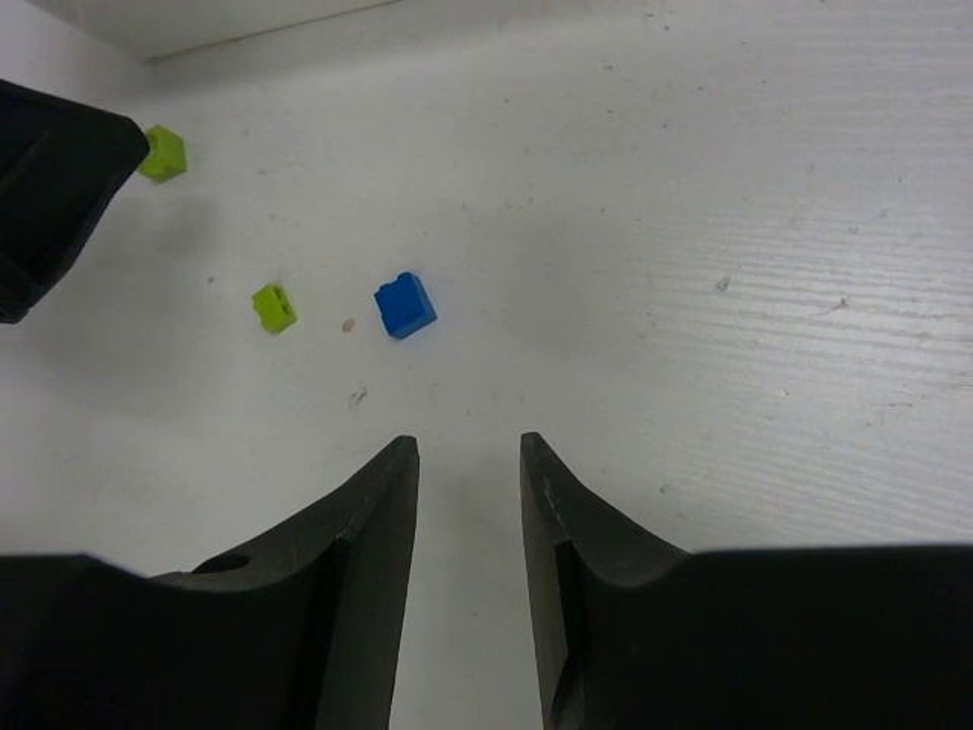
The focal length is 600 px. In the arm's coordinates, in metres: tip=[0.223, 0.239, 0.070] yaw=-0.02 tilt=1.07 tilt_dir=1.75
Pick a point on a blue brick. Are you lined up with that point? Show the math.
Blue brick: pixel (406, 311)
Spot straight below the gripper: (527, 451)
Offset right in the picture ≈ -0.038 m
Offset up in the picture ≈ 0.048 m
Picture right, in the arm's axes = (cos(yaw), sin(yaw)) = (cos(-0.02), sin(-0.02)) = (1.000, -0.020)
Picture up, in the arm's axes = (-sin(yaw), cos(yaw)) = (0.020, 1.000)
Move = offset right × picture right + offset up × picture up = -0.038 × (1.000, -0.020) + 0.048 × (0.020, 1.000) = (-0.037, 0.049) m
Goal = tip + move = (0.223, 0.239) + (-0.037, 0.049) = (0.186, 0.288) m
Distance to move = √((-0.037)² + 0.049²) = 0.061 m
Lined up (within 0.02 m)? 0.061 ≥ 0.02, so no
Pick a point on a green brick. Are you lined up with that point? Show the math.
Green brick: pixel (163, 163)
Spot straight below the gripper: (527, 451)
Offset right in the picture ≈ -0.151 m
Offset up in the picture ≈ 0.123 m
Picture right, in the arm's axes = (cos(yaw), sin(yaw)) = (cos(-0.02), sin(-0.02)) = (1.000, -0.020)
Picture up, in the arm's axes = (-sin(yaw), cos(yaw)) = (0.020, 1.000)
Move = offset right × picture right + offset up × picture up = -0.151 × (1.000, -0.020) + 0.123 × (0.020, 1.000) = (-0.149, 0.126) m
Goal = tip + move = (0.223, 0.239) + (-0.149, 0.126) = (0.074, 0.365) m
Distance to move = √((-0.149)² + 0.126²) = 0.195 m
Lined up (within 0.02 m)? 0.195 ≥ 0.02, so no
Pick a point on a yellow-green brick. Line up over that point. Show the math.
Yellow-green brick: pixel (271, 304)
Spot straight below the gripper: (527, 451)
Offset right in the picture ≈ -0.096 m
Offset up in the picture ≈ 0.057 m
Picture right, in the arm's axes = (cos(yaw), sin(yaw)) = (cos(-0.02), sin(-0.02)) = (1.000, -0.020)
Picture up, in the arm's axes = (-sin(yaw), cos(yaw)) = (0.020, 1.000)
Move = offset right × picture right + offset up × picture up = -0.096 × (1.000, -0.020) + 0.057 × (0.020, 1.000) = (-0.095, 0.059) m
Goal = tip + move = (0.223, 0.239) + (-0.095, 0.059) = (0.128, 0.298) m
Distance to move = √((-0.095)² + 0.059²) = 0.112 m
Lined up before moving (within 0.02 m)? 0.112 ≥ 0.02, so no
